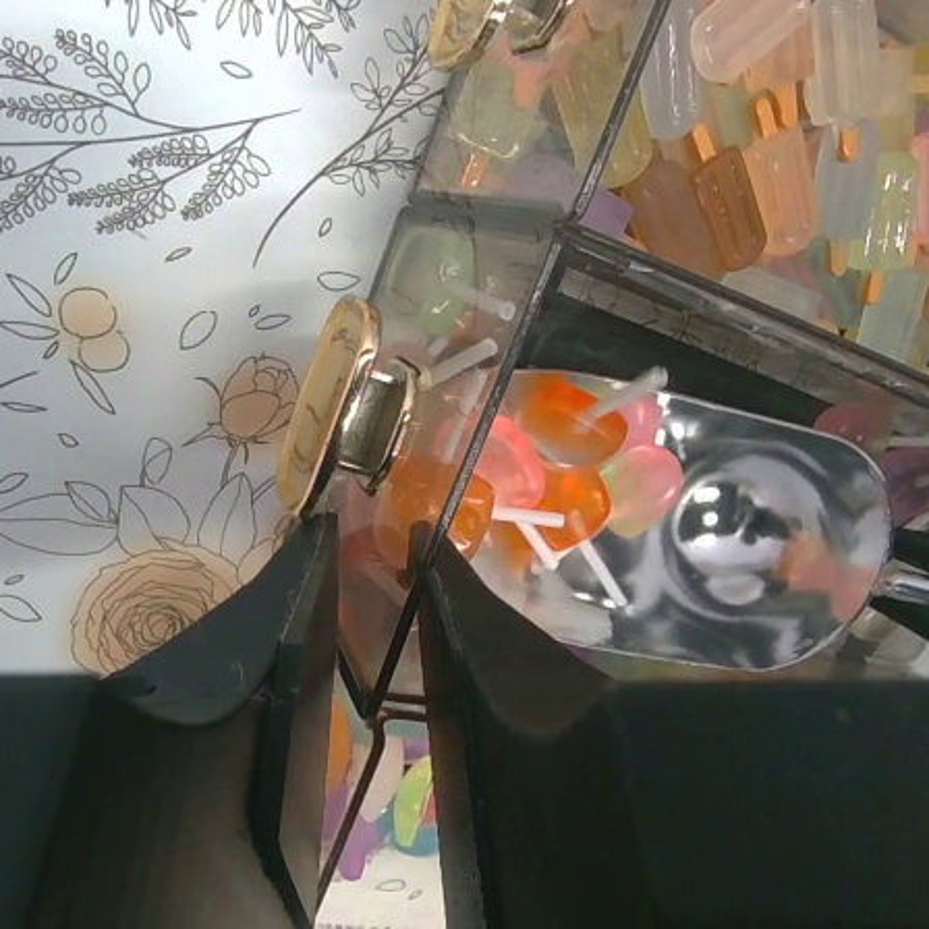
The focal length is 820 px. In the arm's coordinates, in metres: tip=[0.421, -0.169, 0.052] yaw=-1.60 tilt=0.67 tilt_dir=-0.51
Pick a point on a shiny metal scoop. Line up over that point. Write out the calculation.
Shiny metal scoop: pixel (764, 560)
Going straight down, the gripper lands at: (374, 537)
Gap right in the picture ≈ 0.093 m
Gap up in the picture ≈ -0.019 m
Picture right, in the arm's axes = (cos(yaw), sin(yaw)) = (cos(-1.60), sin(-1.60)) = (-0.029, -1.000)
Picture up, in the arm's axes = (-sin(yaw), cos(yaw)) = (1.000, -0.029)
Move = gap right · picture right + gap up · picture up = 0.093 · (-0.029, -1.000) + (-0.019) · (1.000, -0.029) = (-0.022, -0.092) m
Target = tip + move = (0.421, -0.169) + (-0.022, -0.092) = (0.399, -0.261) m
Length of the move = √((-0.022)² + (-0.092)²) = 0.095 m
Lined up to begin with (within 0.02 m)? 0.095 ≥ 0.02, so no
